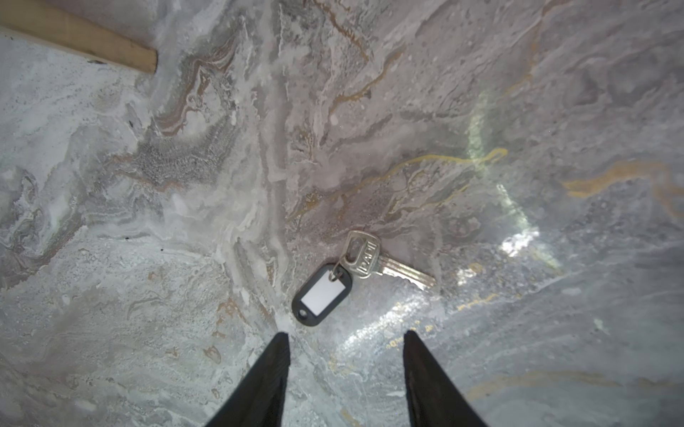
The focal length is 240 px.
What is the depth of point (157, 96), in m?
0.156
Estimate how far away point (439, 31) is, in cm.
10.9
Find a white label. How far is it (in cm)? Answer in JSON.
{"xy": [326, 289], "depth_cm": 14.6}
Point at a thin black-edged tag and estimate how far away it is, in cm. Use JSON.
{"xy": [302, 313], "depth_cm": 15.4}
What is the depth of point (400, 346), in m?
0.141
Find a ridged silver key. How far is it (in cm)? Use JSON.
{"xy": [371, 261], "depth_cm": 13.6}
